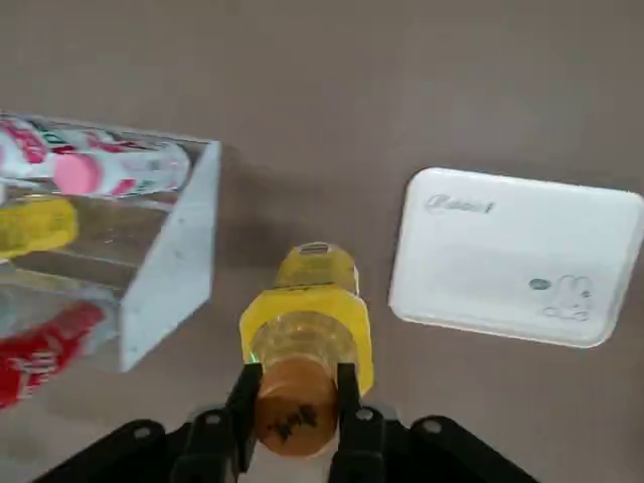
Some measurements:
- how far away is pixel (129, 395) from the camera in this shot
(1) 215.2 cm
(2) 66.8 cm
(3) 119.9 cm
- 2
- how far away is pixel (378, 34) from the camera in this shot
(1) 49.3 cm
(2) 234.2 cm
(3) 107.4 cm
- 1
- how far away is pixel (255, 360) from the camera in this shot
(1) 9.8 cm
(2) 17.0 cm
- 2
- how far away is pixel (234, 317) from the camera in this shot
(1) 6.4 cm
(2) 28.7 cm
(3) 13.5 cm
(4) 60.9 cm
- 4
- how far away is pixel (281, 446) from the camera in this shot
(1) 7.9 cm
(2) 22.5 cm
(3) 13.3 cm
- 3
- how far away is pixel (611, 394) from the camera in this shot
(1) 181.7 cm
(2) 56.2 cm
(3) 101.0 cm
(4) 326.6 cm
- 2
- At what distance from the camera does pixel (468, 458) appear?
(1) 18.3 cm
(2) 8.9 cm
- 2
